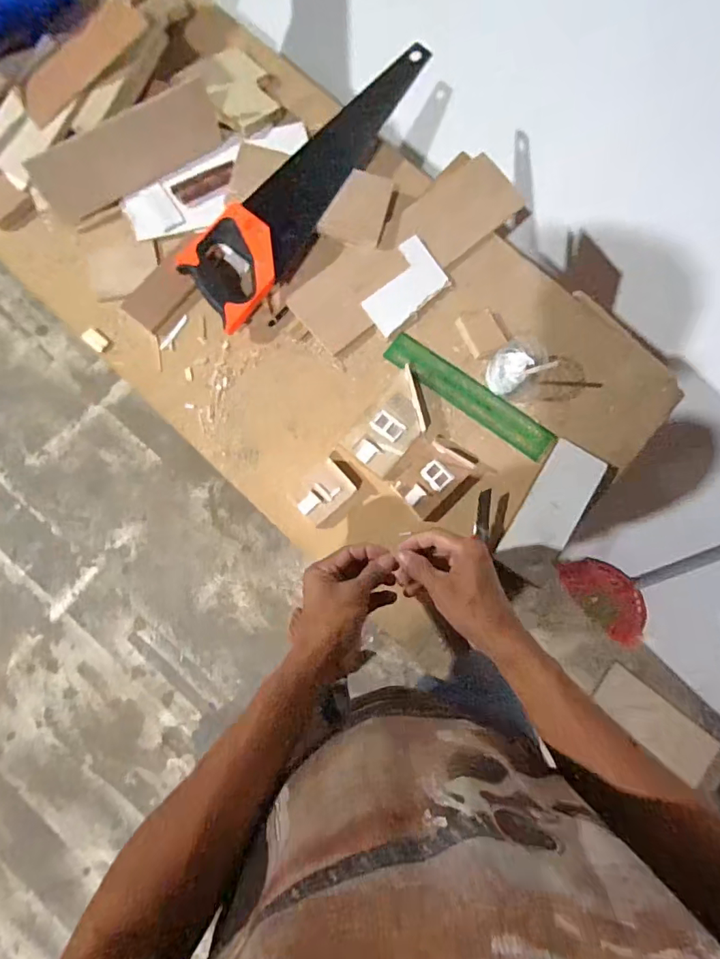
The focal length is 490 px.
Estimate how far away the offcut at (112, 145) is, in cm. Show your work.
Edge pixels: (41, 197), (212, 104)
Real span ≈ 26.5 cm
Apparent span = √((212 - 41)² + (197 - 104)²) = 195 px
Depth = focal length · real span / apparent span = 490 · 26.5 / 195 = 66.6 cm
